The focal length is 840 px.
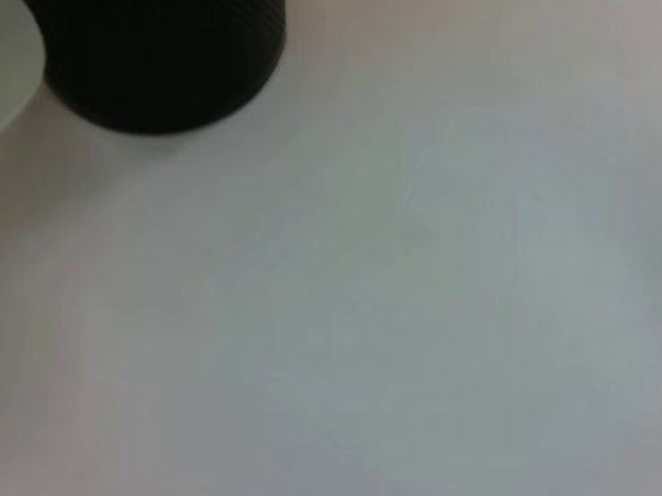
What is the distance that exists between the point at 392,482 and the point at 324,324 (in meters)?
0.05

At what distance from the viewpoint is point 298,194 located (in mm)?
251

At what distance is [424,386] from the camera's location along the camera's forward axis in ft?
0.75

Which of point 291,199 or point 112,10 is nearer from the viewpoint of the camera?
point 112,10

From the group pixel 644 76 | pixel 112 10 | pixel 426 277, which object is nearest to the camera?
pixel 112 10

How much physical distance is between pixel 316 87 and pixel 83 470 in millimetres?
133

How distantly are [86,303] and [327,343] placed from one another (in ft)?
0.22

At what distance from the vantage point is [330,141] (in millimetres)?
259

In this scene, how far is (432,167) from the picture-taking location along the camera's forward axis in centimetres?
25.6

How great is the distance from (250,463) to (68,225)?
8.7 centimetres

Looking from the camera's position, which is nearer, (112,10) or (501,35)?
(112,10)

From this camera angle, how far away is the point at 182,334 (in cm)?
23.3

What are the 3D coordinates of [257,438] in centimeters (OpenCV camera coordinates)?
(-2.0, 5.1, 22.1)

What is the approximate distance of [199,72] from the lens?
0.24m

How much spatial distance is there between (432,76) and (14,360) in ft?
0.49

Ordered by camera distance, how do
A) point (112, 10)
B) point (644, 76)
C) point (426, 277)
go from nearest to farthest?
1. point (112, 10)
2. point (426, 277)
3. point (644, 76)

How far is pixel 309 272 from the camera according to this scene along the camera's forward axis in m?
0.24

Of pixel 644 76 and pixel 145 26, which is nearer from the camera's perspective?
pixel 145 26

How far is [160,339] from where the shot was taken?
23.2cm

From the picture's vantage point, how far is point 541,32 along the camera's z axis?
277 mm

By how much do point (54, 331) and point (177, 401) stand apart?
0.131 ft

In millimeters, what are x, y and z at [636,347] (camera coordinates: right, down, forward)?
(85, 28, 234)

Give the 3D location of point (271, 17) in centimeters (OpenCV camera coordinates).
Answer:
(-1.7, -6.6, 24.3)
